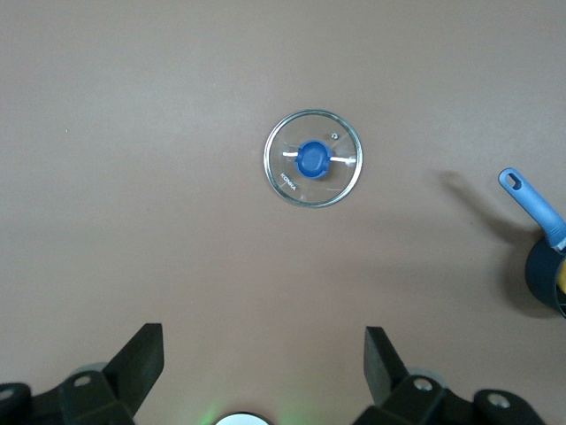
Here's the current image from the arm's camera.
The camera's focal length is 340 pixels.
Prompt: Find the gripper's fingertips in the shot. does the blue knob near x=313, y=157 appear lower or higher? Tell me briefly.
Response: The blue knob near x=313, y=157 is higher in the shot.

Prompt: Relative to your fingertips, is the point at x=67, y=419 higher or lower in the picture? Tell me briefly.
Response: The point at x=67, y=419 is lower in the picture.

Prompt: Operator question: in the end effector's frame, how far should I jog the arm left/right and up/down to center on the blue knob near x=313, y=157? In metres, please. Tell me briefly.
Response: Move 0.055 m to the right and 0.123 m up.

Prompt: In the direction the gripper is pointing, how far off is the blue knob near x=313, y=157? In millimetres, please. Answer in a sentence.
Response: The gripper's remaining advance to be level with the blue knob near x=313, y=157 is 406 mm.

